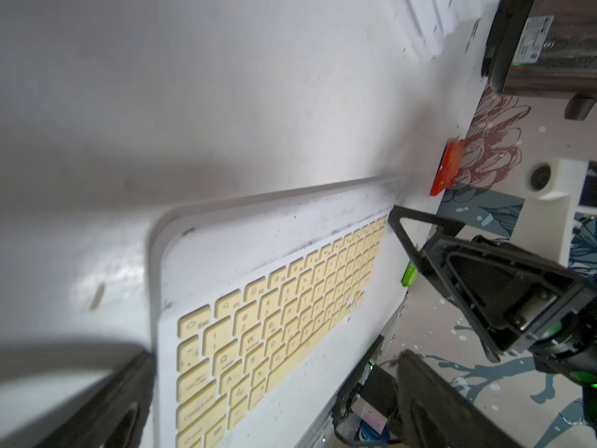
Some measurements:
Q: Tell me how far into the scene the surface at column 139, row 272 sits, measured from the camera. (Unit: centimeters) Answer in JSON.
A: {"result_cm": 7.7}
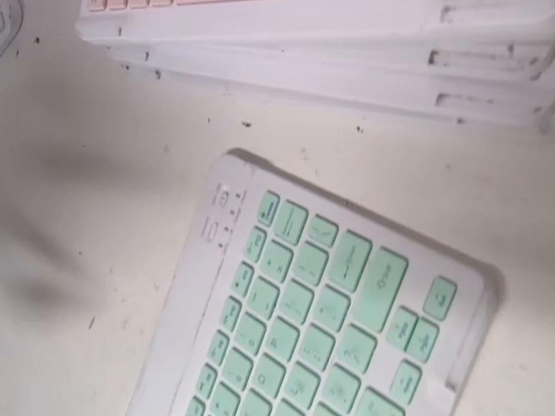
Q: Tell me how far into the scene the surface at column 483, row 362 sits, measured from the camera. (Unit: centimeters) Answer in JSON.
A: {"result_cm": 15.2}
